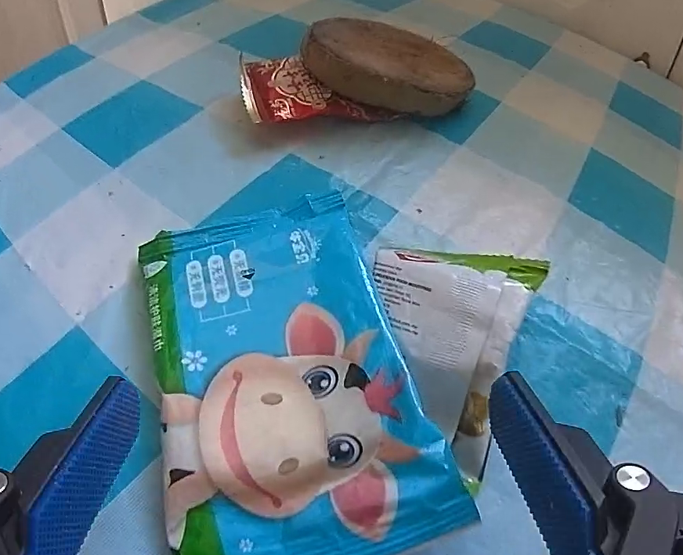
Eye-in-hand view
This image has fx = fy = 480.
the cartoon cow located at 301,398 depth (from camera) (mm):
124
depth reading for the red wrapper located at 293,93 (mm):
207
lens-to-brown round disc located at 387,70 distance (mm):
201
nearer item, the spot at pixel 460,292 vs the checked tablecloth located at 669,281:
spot at pixel 460,292
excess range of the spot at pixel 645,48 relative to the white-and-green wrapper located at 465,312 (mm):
167
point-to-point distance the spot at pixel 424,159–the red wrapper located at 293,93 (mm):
66
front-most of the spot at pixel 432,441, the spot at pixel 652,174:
spot at pixel 432,441
